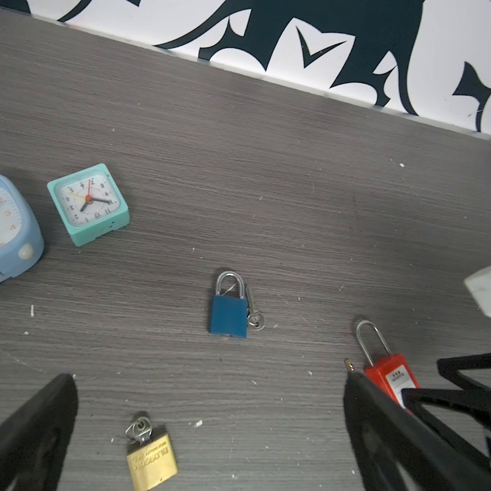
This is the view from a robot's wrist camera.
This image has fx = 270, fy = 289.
lateral delta fingertips to the brass padlock near (152, 461)
Tell me briefly.
It's 4.3 centimeters left.

The gripper needs to line up with the blue padlock near (230, 309); what side-to-side move does that take? Tell me briefly.
Probably 2.7 centimeters right.

Is the key near (255, 318) less than 40 centimeters from the gripper's fingertips? (yes/no)
Yes

